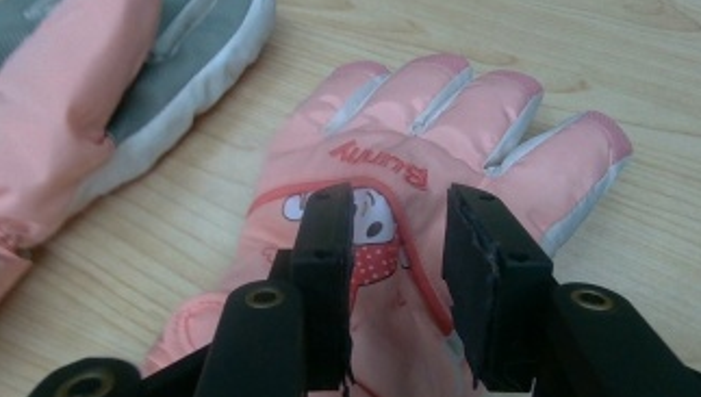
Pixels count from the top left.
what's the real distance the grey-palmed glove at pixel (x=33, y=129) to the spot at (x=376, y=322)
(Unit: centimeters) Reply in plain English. I get 12.5 centimetres.
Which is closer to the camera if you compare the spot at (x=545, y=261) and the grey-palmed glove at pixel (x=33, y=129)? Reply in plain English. The spot at (x=545, y=261) is in front.
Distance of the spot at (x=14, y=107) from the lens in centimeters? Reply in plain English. Depth: 15.1 centimetres.
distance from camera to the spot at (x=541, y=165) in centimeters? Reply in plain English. The depth is 14.9 centimetres.
